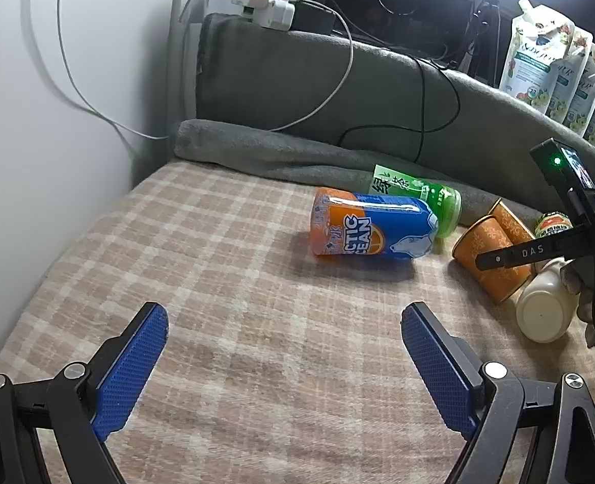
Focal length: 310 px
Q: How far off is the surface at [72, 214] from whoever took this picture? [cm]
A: 28.8 cm
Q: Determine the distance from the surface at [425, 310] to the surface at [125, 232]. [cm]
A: 28.0 cm
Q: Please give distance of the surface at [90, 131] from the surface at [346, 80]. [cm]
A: 32.5 cm
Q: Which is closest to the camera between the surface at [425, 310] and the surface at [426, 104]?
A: the surface at [425, 310]
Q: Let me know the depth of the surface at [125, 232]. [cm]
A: 27.9 cm
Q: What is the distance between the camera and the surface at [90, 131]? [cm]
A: 28.3 cm
